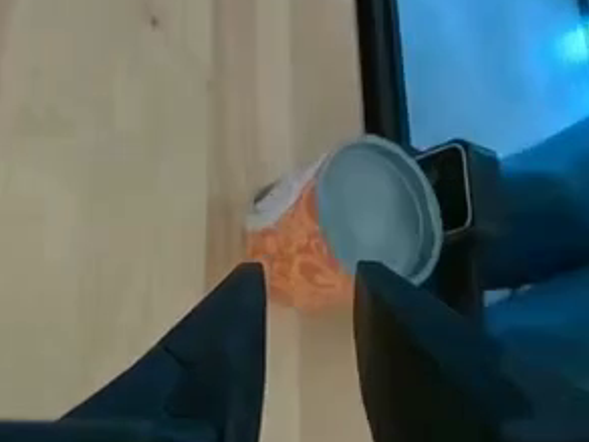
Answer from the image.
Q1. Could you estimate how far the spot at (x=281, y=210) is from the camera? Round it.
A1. ~11 inches

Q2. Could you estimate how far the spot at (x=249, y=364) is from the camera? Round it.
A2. ~3 inches

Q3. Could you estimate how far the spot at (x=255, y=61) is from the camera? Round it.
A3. ~13 inches

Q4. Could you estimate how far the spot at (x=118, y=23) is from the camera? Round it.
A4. ~11 inches

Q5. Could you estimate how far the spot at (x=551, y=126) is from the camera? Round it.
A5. ~81 inches

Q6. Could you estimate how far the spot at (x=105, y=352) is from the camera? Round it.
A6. ~10 inches

